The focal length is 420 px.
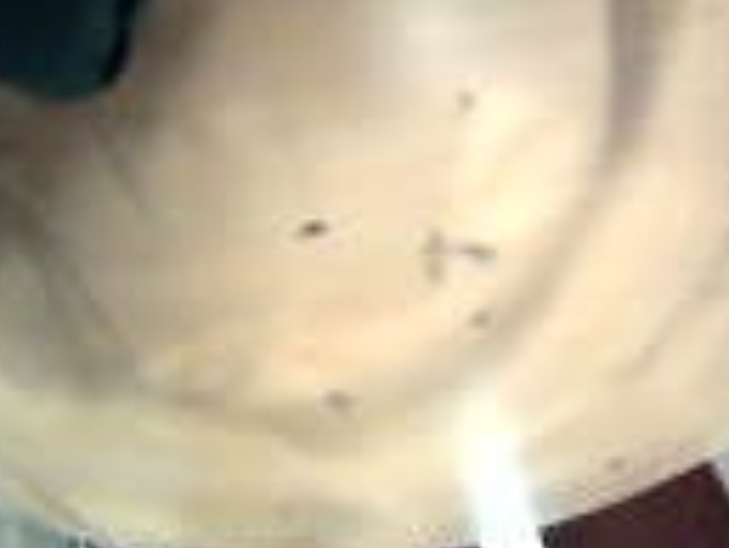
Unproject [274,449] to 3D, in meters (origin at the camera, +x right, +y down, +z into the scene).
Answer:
(-0.029, 0.055, 0.137)

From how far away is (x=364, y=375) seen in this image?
10.7 cm

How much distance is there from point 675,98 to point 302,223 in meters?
0.070

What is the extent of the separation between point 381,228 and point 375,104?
0.023m

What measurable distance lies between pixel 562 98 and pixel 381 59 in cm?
2.9

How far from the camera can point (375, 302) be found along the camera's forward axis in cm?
8.8

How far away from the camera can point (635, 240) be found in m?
0.079

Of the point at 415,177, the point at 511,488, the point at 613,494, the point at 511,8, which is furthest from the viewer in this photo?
the point at 613,494

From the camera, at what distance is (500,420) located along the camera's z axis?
0.131m

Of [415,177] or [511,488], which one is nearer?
[415,177]

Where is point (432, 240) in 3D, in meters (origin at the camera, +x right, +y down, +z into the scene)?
(0.012, -0.006, 0.077)

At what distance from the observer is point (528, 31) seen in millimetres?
50

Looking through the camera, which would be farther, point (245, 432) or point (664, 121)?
point (245, 432)

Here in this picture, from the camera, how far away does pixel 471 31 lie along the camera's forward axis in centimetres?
5.1

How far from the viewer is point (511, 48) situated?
0.170ft

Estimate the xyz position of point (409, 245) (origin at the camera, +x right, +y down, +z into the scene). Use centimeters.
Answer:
(0.8, -0.5, 7.8)

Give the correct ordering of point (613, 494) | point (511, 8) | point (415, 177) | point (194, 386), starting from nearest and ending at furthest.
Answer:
point (511, 8)
point (415, 177)
point (194, 386)
point (613, 494)

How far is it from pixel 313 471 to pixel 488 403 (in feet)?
0.218

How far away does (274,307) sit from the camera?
8.9 centimetres

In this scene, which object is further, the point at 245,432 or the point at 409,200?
the point at 245,432

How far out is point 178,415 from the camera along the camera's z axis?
125mm

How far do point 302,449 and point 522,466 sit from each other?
86 mm
